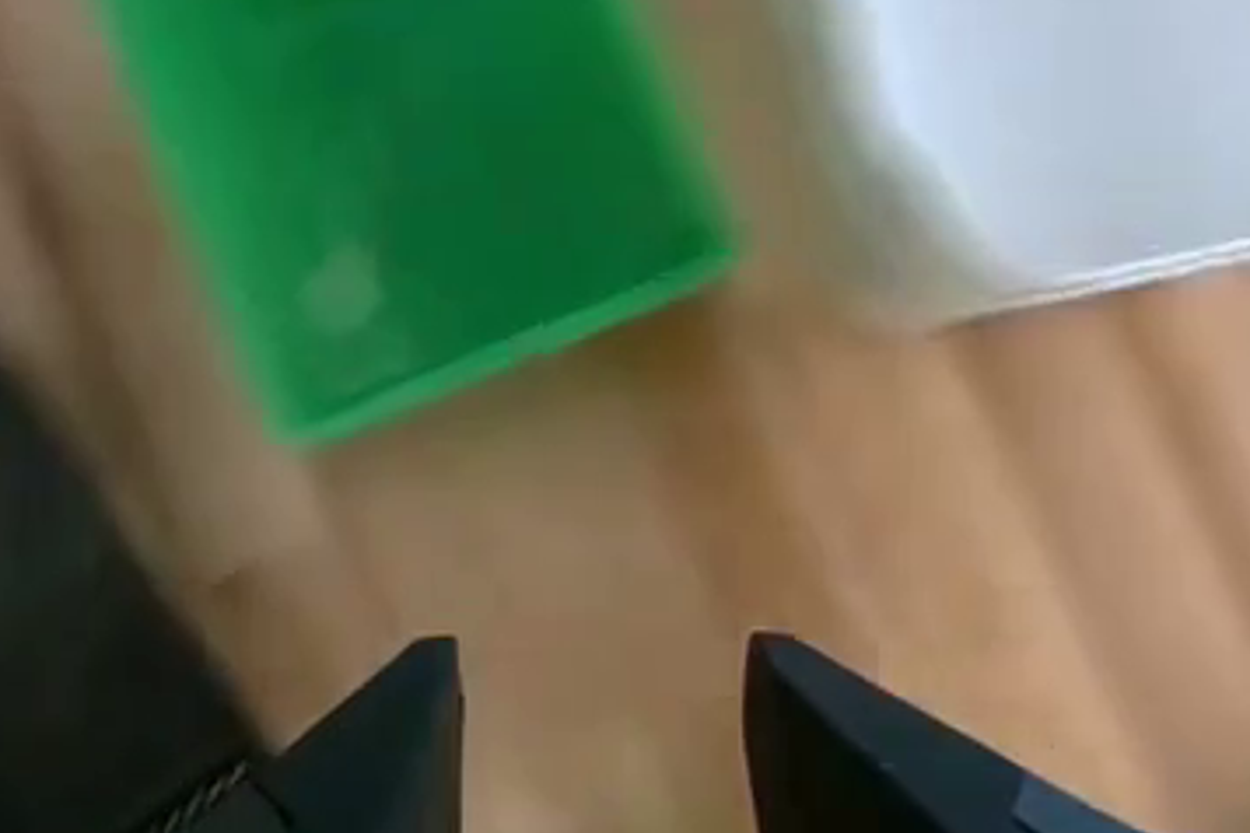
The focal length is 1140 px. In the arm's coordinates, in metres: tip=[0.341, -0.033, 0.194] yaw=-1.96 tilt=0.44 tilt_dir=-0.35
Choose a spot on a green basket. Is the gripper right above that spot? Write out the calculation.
Green basket: at (435, 173)
Going straight down, the gripper lands at: (560, 622)
Error right in the image ≈ -0.034 m
Error up in the image ≈ 0.125 m
Image right, in the arm's axes = (cos(yaw), sin(yaw)) = (cos(-1.96), sin(-1.96)) = (-0.379, -0.925)
Image up, in the arm's axes = (-sin(yaw), cos(yaw)) = (0.925, -0.379)
Move = error right * image right + error up * image up = -0.034 * (-0.379, -0.925) + 0.125 * (0.925, -0.379) = (0.129, -0.016) m
Goal = tip + move = (0.341, -0.033) + (0.129, -0.016) = (0.470, -0.049) m
Distance to move = sqrt(0.129^2 + (-0.016)^2) = 0.130 m
Lined up (within 0.02 m)? 0.130 >= 0.02, so no
